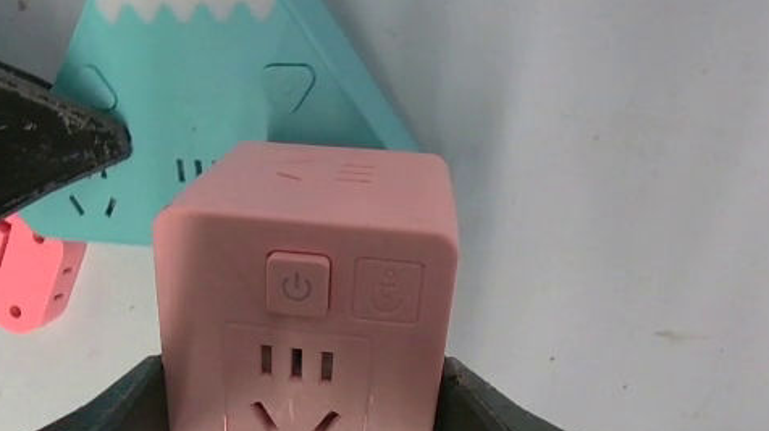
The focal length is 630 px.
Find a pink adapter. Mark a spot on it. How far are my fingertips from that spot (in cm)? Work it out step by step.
Where the fingertips would meet: at (304, 371), depth ≈ 14.9 cm
Pink adapter: at (307, 259), depth ≈ 11.9 cm
Ahead = object depth - fingertip depth = 11.9 - 14.9 = -3.0 cm
Right of the fingertips ≈ 0.1 cm
Down from the fingertips ≈ -2.4 cm
Straight-line distance = sqrt(ahead^2 + right^2 + down^2) = sqrt((-3.0)^2 + 0.1^2 + (-2.4)^2) = 3.8 cm
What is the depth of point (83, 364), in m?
0.278
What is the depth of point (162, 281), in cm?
12.6
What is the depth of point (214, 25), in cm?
18.3
